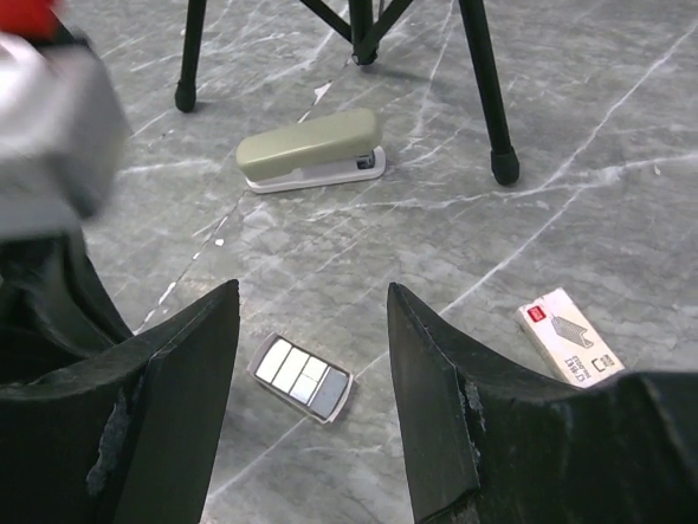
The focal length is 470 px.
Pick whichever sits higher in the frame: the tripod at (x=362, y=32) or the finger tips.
the tripod at (x=362, y=32)
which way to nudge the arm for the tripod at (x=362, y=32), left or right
right
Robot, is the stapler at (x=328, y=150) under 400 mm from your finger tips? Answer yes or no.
yes
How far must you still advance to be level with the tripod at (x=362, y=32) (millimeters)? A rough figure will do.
284 mm
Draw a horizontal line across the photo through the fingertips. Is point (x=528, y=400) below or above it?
below
